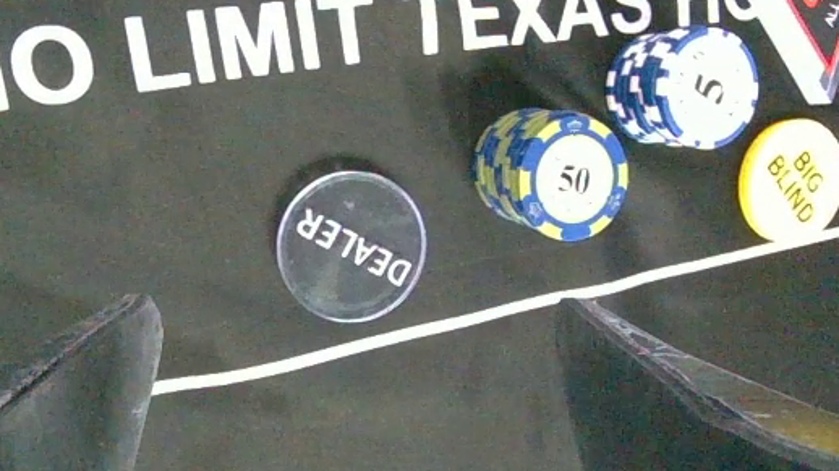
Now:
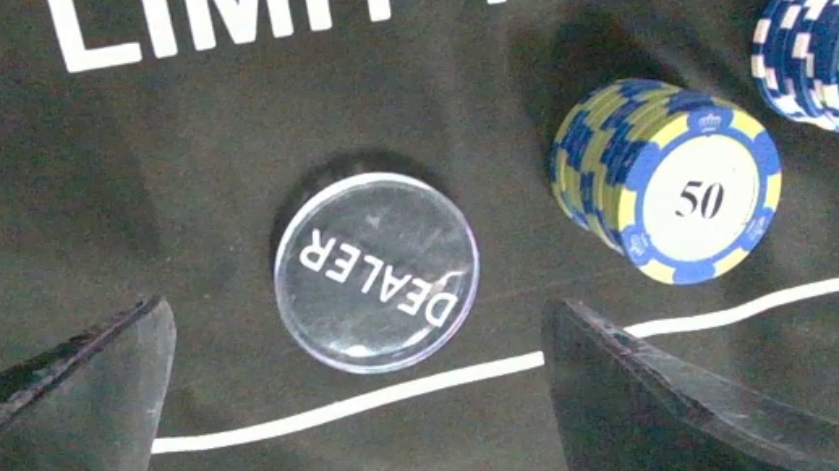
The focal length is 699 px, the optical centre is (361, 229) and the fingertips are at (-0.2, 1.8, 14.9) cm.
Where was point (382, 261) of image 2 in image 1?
[356, 234]
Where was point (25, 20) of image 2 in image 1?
[112, 55]
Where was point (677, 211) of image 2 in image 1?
[559, 186]
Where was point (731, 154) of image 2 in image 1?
[591, 148]
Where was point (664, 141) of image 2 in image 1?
[546, 137]
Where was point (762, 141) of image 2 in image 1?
[611, 140]
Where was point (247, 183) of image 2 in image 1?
[258, 174]
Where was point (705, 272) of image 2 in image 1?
[584, 232]
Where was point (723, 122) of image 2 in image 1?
[583, 125]
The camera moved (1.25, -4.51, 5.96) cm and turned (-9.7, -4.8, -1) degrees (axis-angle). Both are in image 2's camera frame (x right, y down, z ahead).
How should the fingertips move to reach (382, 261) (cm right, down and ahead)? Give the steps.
Match in image 1: (356, 234)
Lens distortion: small
Without the rotation = (356, 234) rotated by (9.7, 4.8, 1) degrees = (416, 115)
Shift in y = 115 - 261 = -146 px
Pixels from centre = 115 - 229 = -114 px
Depth = (focal length * move down - pixels from centre * move ahead) / shift = (699 * (-4.51) - (-114) * 5.96) / (-146) = (-3152.49 - (-679.44)) / (-146) = -2473.05 / (-146) = 16.9 cm
Right of the camera = (x - centre x) * depth / focal length = (382 - 361) * 16.9 / 699 = 0.5 cm
Down from the camera = (y - centre y) * depth / focal length = (261 - 229) * 16.9 / 699 = 0.8 cm
From the fingertips = (right, down, depth) - fingertips = (0.5, 0.8, 16.9) - (-0.2, 1.8, 14.9) = (0.7, -1.0, 2.0) cm
Would the fingertips close on that exact spot? no
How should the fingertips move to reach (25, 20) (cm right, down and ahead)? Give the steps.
Match in image 1: (112, 55)
Lens distortion: small
Without the rotation = (112, 55) rotated by (9.7, 4.8, 1) degrees = (168, -75)
Shift in x = 168 - 25 = 143 px
Pixels from centre = 168 - 361 = -193 px
Depth = (focal length * move right - pixels from centre * move ahead) / shift = (699 * 1.25 - (-193) * 5.96) / 143 = (873.75 - (-1150.28)) / 143 = 2024.03 / 143 = 14.2 cm
Right of the camera = (x - centre x) * depth / focal length = (25 - 361) * 14.2 / 699 = -6.8 cm
Down from the camera = (y - centre y) * depth / focal length = (20 - 229) * 14.2 / 699 = -4.2 cm
From the fingertips = (right, down, depth) - fingertips = (-6.8, -4.2, 14.2) - (-0.2, 1.8, 14.9) = (-6.6, -6.0, -0.7) cm
Would the fingertips close on that exact spot? no
